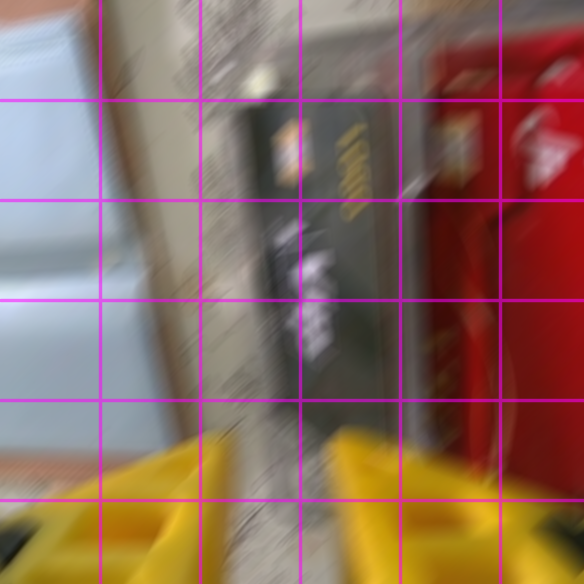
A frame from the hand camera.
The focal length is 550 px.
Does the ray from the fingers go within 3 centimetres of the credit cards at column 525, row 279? no
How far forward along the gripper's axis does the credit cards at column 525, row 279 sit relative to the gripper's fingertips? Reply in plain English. Approximately 1.2 centimetres.
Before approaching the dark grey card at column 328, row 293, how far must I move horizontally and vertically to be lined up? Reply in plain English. Go 1.0 centimetres right and 1.3 centimetres up.
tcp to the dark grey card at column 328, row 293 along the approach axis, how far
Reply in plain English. The dark grey card at column 328, row 293: 3.4 centimetres.
